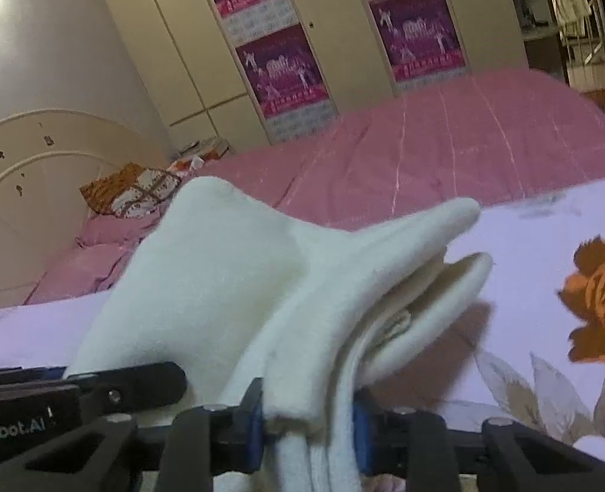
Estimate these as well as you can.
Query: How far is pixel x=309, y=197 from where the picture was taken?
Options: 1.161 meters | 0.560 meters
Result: 1.161 meters
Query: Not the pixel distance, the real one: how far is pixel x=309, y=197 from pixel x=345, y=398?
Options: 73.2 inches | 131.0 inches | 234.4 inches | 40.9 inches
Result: 40.9 inches
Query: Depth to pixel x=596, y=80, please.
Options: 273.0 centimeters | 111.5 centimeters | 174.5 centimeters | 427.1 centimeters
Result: 273.0 centimeters
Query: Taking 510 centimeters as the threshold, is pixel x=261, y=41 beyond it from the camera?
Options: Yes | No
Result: No
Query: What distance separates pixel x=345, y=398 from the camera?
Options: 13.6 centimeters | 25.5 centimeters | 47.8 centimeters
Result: 13.6 centimeters
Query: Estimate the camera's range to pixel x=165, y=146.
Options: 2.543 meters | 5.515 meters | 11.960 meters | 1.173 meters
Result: 2.543 meters
